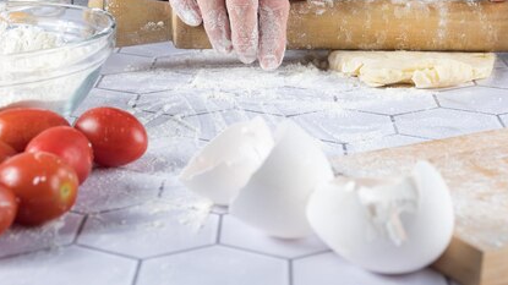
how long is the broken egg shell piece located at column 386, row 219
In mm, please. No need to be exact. 53
